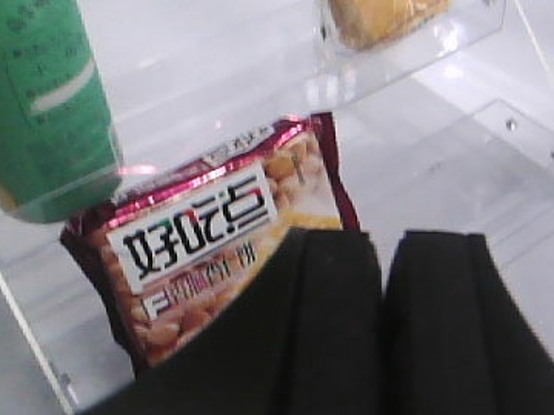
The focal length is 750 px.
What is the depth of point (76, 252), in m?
0.339
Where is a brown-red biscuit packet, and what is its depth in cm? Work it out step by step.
Position in the image: (173, 248)
Endpoints: (102, 297), (337, 169)
Apparent size = sqrt((337 - 102)^2 + (297 - 169)^2) = 268 px
Actual size: about 13.1 cm
Distance from the camera = focal length * actual size / apparent size = 750 * 13.1 / 268 = 36.7 cm
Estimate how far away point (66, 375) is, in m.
0.409
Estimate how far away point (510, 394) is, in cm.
7.8
